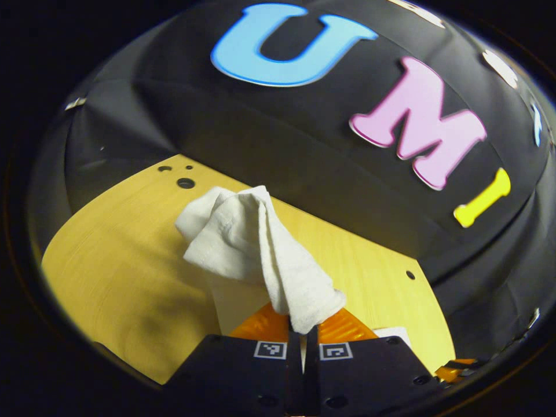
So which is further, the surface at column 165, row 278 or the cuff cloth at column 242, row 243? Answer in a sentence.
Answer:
I think the surface at column 165, row 278.
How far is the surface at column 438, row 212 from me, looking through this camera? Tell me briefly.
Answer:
About 15.5 inches.
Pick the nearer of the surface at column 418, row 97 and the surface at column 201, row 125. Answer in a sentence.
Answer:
The surface at column 418, row 97 is closer to the camera.
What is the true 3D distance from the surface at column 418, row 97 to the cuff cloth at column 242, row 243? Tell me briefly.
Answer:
Best guess: 15.9 inches.
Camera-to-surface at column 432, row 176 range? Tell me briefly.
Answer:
12.8 inches or so.
